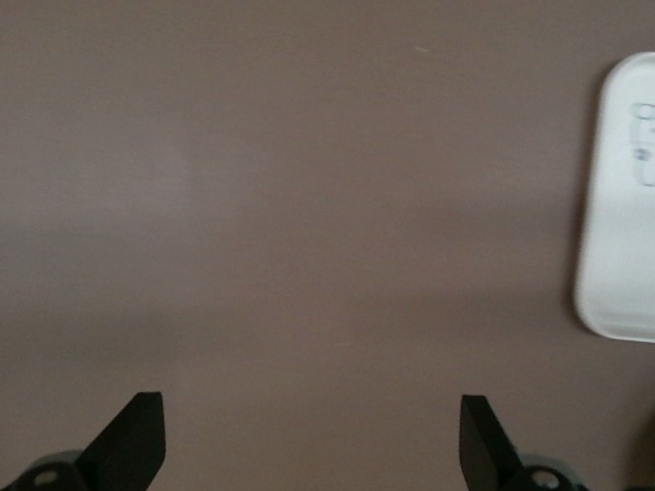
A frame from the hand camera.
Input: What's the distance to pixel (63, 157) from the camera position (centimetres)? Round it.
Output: Roughly 41 centimetres from the viewpoint.
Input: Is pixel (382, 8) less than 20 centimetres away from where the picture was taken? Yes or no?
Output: no
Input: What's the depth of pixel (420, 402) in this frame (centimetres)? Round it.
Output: Close to 41 centimetres.
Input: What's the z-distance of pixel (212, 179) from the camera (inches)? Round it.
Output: 16 inches from the camera.
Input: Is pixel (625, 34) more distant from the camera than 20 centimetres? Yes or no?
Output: yes
